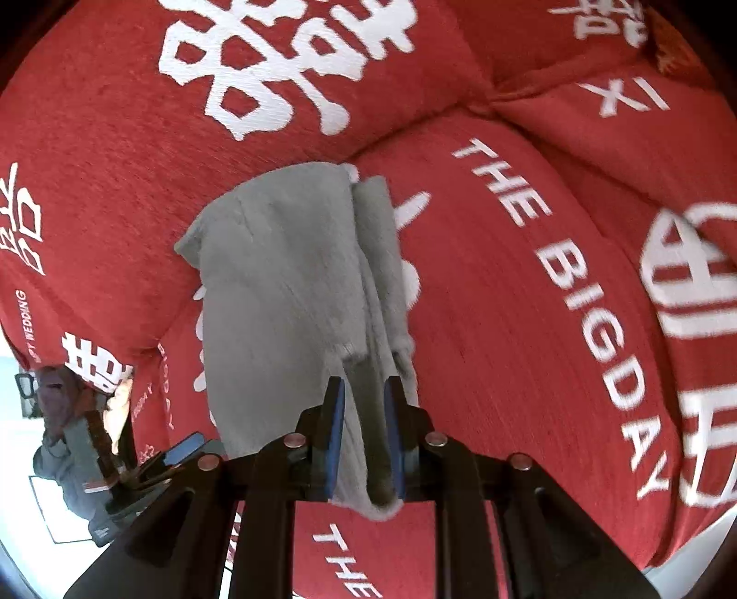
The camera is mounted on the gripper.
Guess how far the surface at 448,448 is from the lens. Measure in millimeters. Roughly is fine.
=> about 73 mm
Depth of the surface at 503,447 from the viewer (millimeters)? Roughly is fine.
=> about 152 mm
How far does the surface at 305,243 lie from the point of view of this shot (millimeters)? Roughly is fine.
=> about 208 mm
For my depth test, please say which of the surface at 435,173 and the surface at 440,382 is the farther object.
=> the surface at 435,173
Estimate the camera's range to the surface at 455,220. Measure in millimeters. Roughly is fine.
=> about 204 mm
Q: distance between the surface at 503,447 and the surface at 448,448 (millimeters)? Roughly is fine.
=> about 114 mm
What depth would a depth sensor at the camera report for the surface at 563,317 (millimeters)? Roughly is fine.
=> about 152 mm
